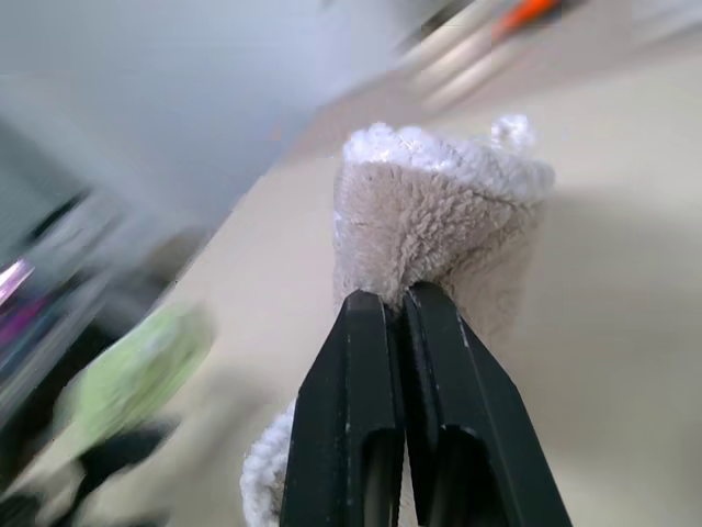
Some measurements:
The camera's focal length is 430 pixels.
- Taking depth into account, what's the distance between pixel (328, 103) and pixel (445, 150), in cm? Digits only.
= 79.5
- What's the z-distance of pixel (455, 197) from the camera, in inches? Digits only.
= 3.5
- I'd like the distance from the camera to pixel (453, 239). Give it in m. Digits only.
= 0.091
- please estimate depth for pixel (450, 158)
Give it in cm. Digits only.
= 9.0
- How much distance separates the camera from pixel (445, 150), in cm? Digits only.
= 9.1
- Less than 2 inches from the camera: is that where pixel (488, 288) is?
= no
